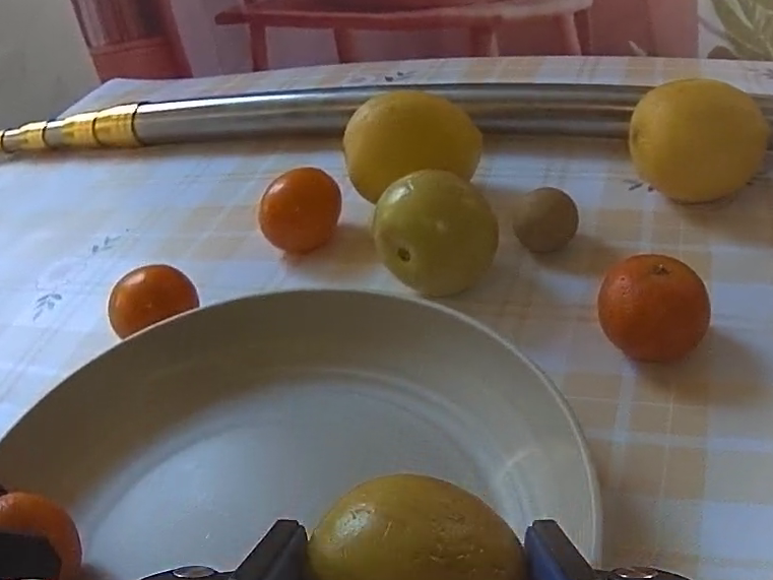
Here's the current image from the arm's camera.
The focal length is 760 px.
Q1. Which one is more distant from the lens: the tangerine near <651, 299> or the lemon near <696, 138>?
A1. The lemon

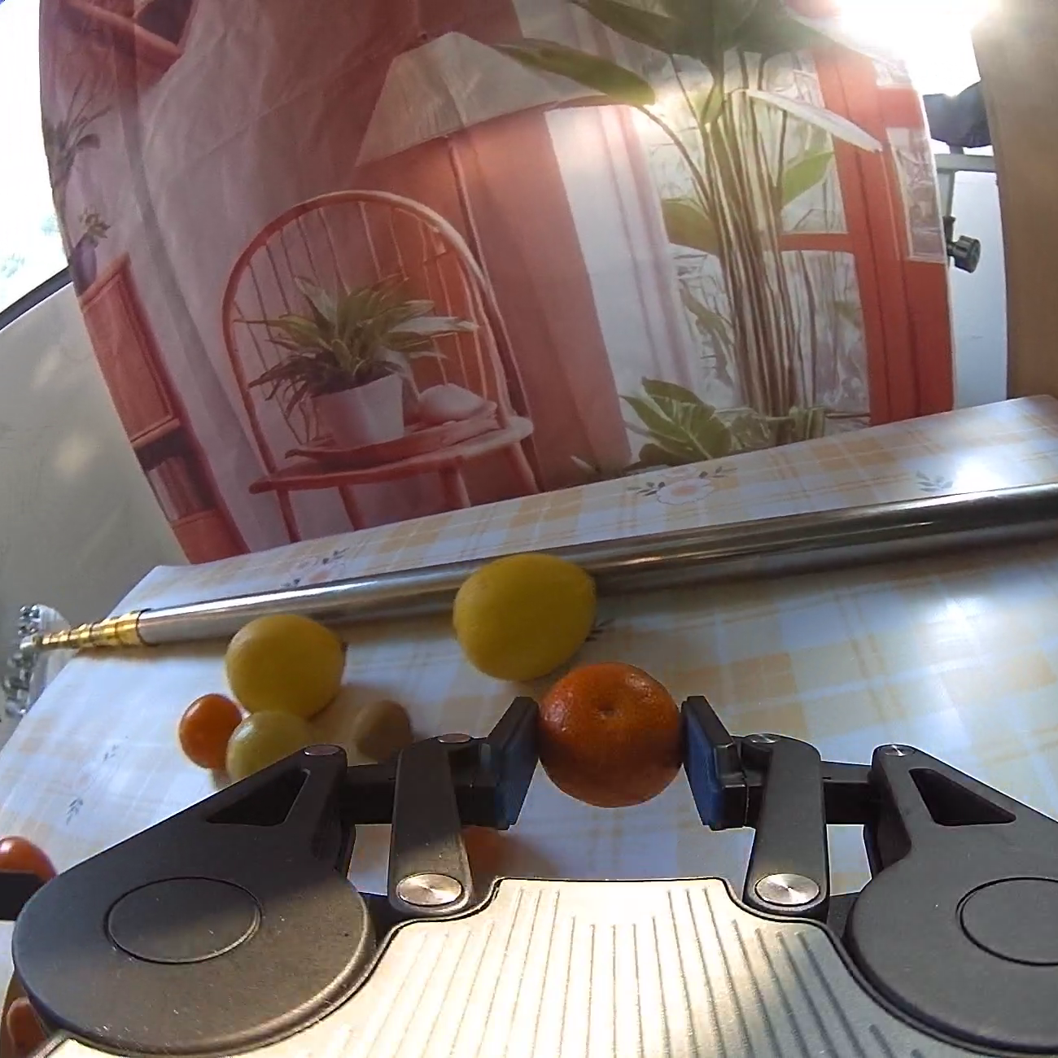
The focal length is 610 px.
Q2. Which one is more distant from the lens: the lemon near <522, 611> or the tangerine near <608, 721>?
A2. The lemon

